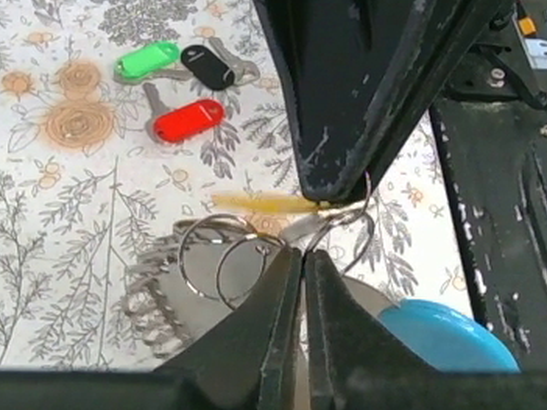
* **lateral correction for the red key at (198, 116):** left
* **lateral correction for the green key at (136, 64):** left
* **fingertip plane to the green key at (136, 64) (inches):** 9.7
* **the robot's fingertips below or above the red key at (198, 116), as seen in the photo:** below
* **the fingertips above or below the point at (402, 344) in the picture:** above
